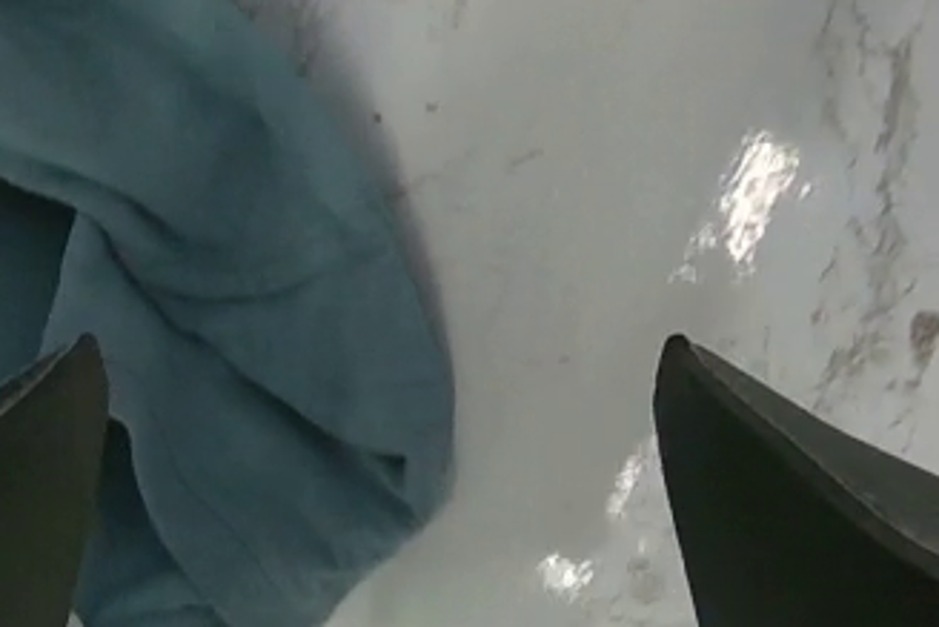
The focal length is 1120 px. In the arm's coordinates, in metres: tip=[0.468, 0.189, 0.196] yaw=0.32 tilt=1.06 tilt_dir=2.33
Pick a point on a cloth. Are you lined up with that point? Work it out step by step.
Cloth: pixel (101, 158)
Going straight down, the gripper lands at: (802, 317)
Gap right in the picture: about -0.203 m
Gap up in the picture: about 0.051 m
Picture right, in the arm's axes = (cos(yaw), sin(yaw)) = (cos(0.32), sin(0.32)) = (0.949, 0.315)
Picture up, in the arm's axes = (-sin(yaw), cos(yaw)) = (-0.315, 0.949)
Move = gap right * picture right + gap up * picture up = -0.203 * (0.949, 0.315) + 0.051 * (-0.315, 0.949) = (-0.209, -0.016) m
Target = tip + move = (0.468, 0.189) + (-0.209, -0.016) = (0.259, 0.173) m
Length of the move = sqrt((-0.209)^2 + (-0.016)^2) = 0.210 m
Lined up (within 0.02 m)? 0.210 >= 0.02, so no
